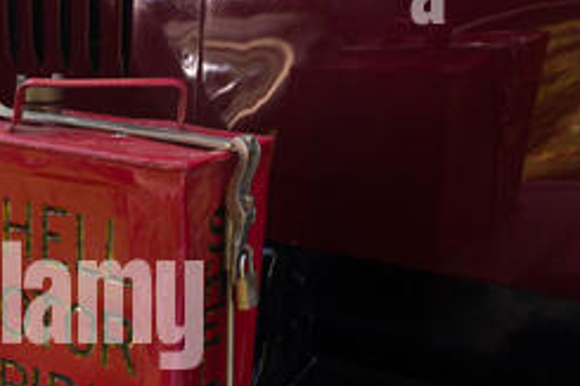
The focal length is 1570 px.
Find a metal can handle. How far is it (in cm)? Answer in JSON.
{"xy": [100, 84], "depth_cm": 109.5}
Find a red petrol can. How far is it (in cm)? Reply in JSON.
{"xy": [74, 223], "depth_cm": 109.9}
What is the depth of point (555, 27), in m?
1.069
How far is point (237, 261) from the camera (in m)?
1.095
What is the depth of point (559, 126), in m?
1.083
